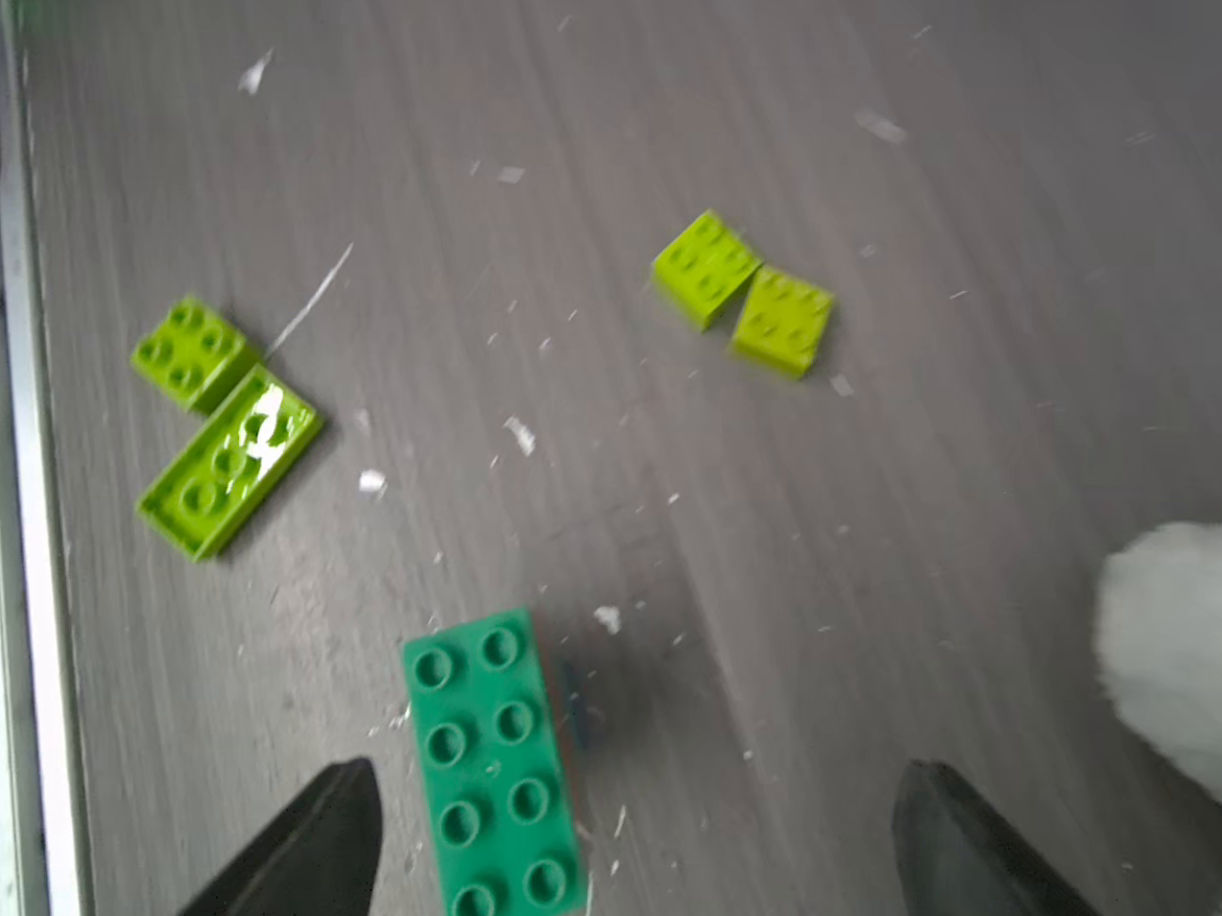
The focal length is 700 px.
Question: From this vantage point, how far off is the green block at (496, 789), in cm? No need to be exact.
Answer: 16

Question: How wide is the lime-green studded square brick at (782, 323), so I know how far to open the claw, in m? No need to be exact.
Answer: 0.03

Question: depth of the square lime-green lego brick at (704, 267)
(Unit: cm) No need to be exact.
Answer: 28

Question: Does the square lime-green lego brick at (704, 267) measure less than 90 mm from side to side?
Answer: Yes.

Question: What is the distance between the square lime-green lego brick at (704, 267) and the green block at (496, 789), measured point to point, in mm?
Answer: 189

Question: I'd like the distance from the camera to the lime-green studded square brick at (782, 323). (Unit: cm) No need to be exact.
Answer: 28

